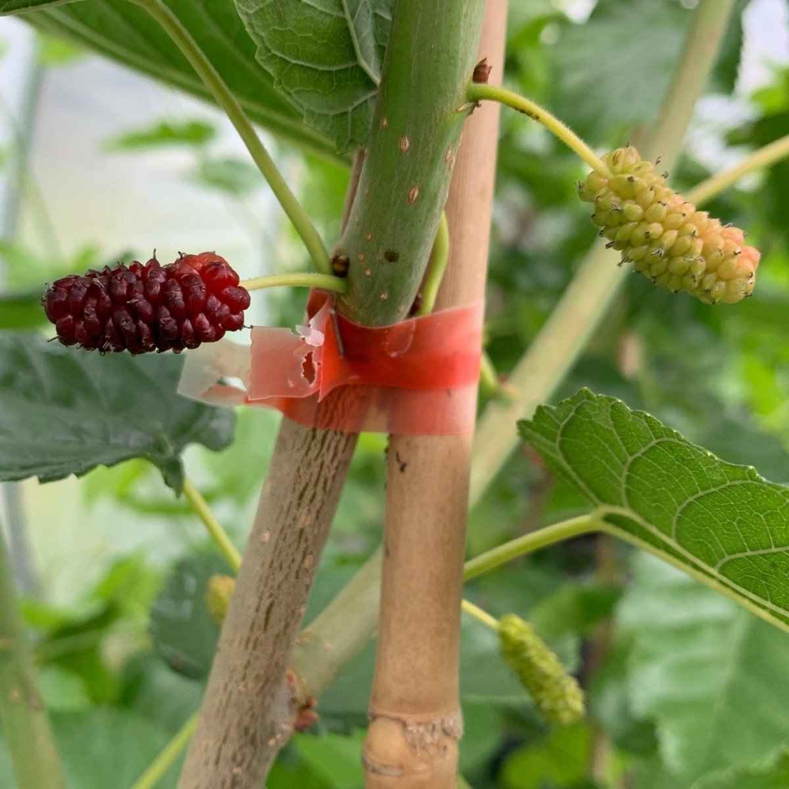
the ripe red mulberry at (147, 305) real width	1.0 cm
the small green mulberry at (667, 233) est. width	1.0 cm
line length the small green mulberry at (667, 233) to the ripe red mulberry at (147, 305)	6.1 cm
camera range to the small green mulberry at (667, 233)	14.3 cm
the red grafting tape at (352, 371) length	4.2 cm
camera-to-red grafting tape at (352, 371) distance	17.3 cm
